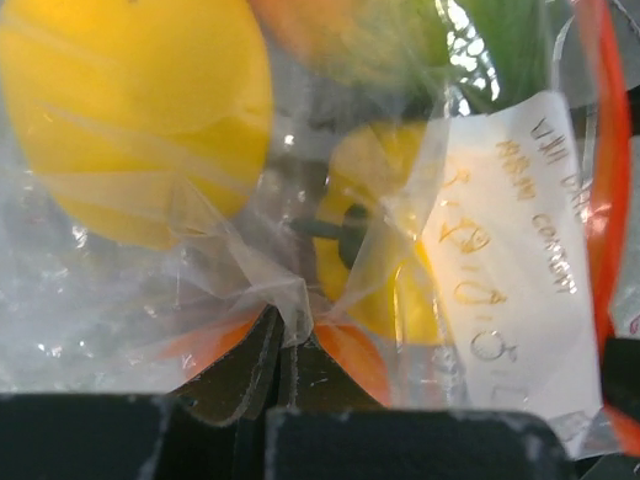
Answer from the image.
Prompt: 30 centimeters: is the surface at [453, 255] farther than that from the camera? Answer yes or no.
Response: no

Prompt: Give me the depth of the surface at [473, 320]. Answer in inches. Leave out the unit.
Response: 5.2

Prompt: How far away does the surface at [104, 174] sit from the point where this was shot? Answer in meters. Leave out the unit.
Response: 0.161

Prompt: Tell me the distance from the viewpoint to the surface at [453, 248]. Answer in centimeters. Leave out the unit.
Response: 12.8

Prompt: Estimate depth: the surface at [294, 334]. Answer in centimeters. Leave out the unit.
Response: 11.4

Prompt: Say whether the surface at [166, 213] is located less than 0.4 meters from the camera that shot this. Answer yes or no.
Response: yes

